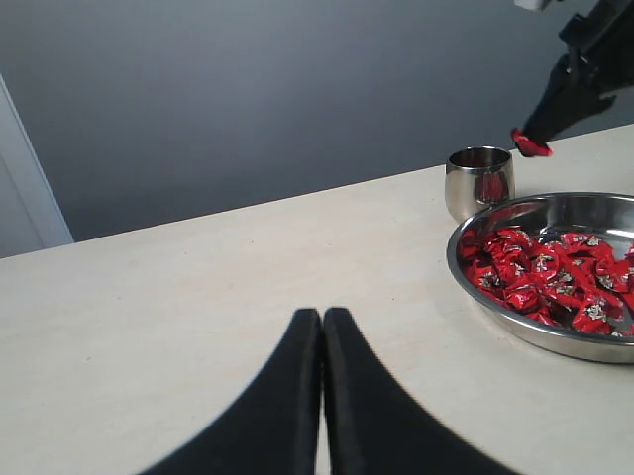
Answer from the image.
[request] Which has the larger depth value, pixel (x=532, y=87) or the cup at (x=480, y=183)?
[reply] Pixel (x=532, y=87)
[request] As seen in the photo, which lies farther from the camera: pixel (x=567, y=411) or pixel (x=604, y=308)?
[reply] Pixel (x=604, y=308)
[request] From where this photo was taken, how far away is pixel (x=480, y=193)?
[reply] 561 mm
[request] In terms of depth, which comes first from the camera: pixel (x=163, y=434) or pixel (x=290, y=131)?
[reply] Pixel (x=163, y=434)
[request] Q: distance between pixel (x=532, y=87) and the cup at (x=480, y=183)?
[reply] 556 mm
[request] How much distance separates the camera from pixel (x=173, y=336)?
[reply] 477 mm
